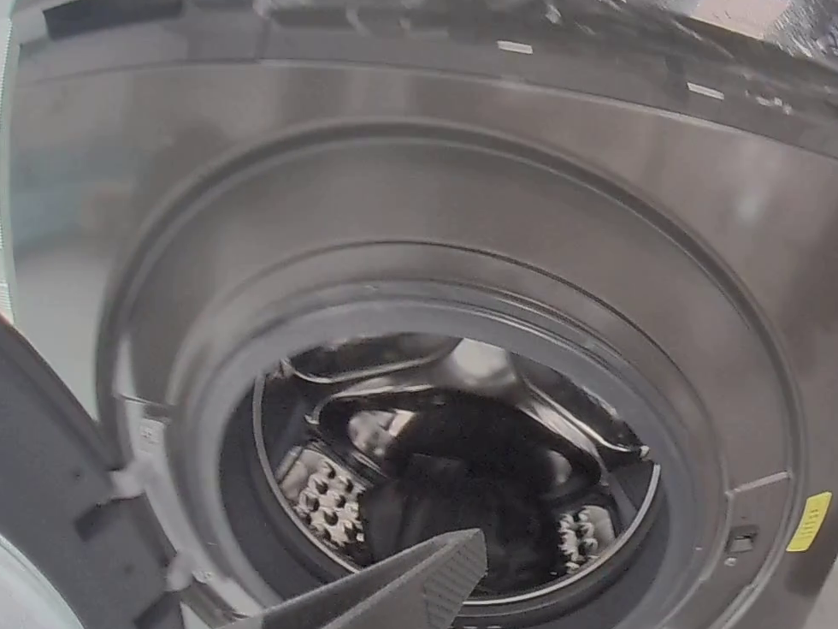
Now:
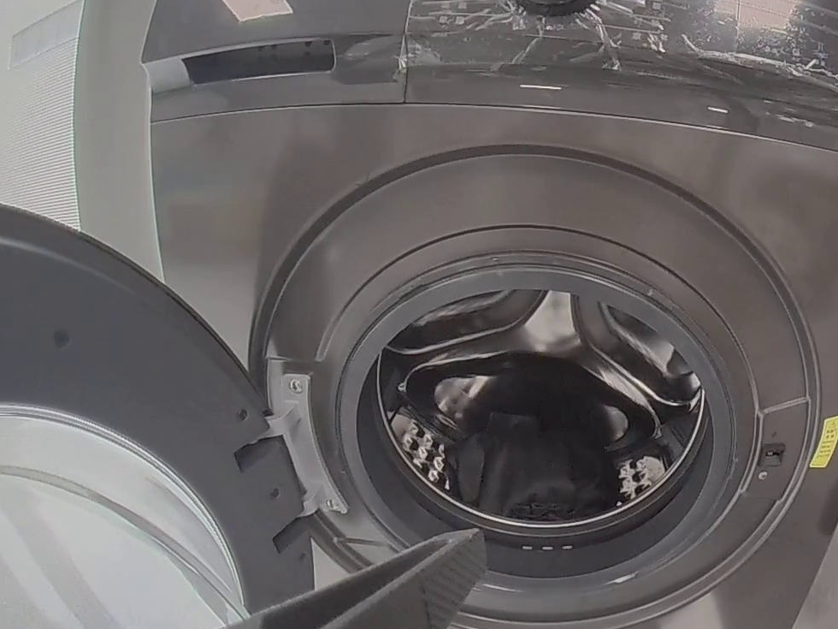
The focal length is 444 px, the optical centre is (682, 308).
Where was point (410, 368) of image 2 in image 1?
[322, 398]
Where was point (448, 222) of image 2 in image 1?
[314, 232]
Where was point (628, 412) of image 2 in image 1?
[571, 457]
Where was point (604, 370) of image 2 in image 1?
[544, 411]
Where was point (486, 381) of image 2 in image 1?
[410, 417]
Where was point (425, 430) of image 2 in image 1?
[338, 469]
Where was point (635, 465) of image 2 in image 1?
[578, 517]
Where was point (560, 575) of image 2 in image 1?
out of view
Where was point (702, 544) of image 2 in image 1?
out of view
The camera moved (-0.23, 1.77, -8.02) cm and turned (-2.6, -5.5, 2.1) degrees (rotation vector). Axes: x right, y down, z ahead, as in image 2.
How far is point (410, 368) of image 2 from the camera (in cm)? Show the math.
Same point in image 1: (322, 398)
Lens distortion: too large to triangulate
Estimated depth ≈ 57.1 cm
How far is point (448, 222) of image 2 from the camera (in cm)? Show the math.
Same point in image 1: (314, 232)
Lens distortion: too large to triangulate
Estimated depth ≈ 25.2 cm
